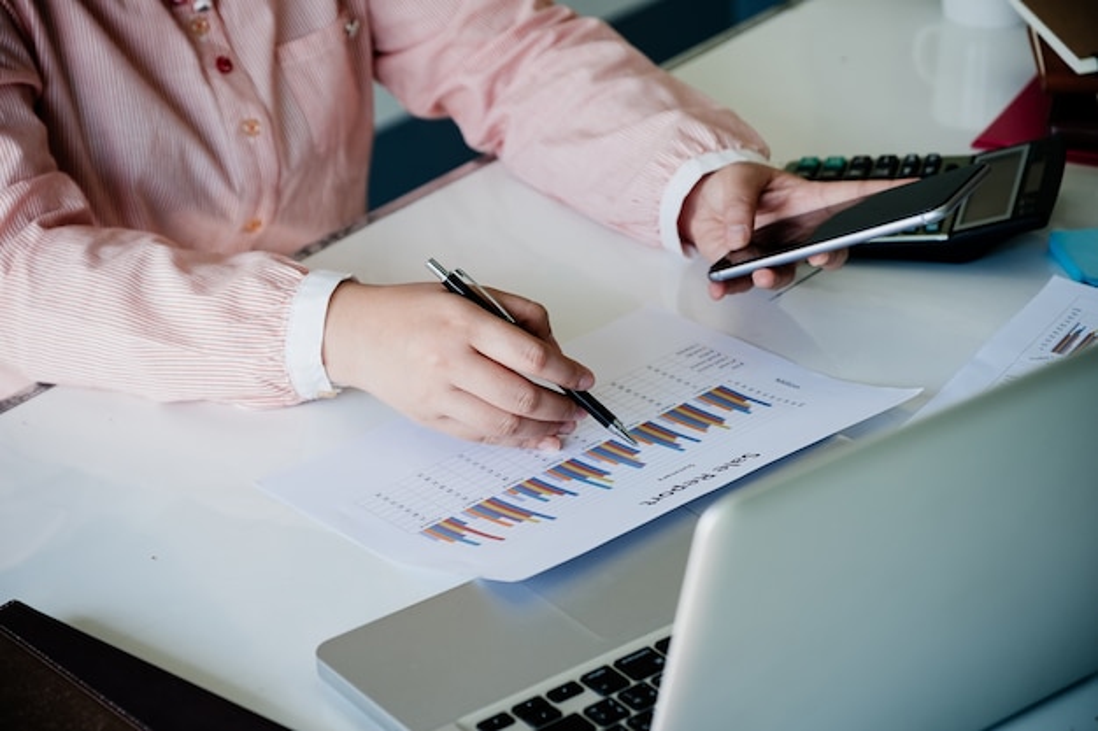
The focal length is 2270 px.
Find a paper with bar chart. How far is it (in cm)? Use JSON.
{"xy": [597, 468], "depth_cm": 104.0}
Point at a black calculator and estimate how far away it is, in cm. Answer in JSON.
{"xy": [976, 218], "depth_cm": 117.0}
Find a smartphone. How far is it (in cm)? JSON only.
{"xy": [849, 223], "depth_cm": 110.5}
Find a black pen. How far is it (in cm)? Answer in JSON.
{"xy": [500, 311], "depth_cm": 106.9}
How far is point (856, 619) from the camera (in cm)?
81.6
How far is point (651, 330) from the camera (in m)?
1.149
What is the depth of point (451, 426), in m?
1.068
